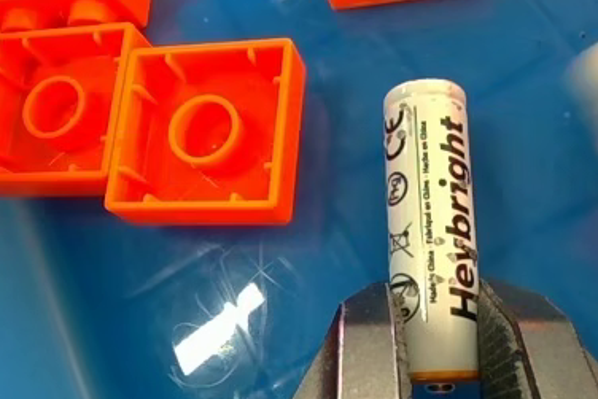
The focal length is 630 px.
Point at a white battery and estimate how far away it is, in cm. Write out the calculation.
Location: (430, 216)
Opposite edges: (388, 233), (473, 229)
Size in the image = √((473 - 388)² + (233 - 229)²) = 85 px
Physical size ≈ 1.4 cm
Distance = focal length · physical size / size in the image = 630 · 1.4 / 85 = 10.4 cm
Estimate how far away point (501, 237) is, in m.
0.114
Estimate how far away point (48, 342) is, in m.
0.119
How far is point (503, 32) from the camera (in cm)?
12.4
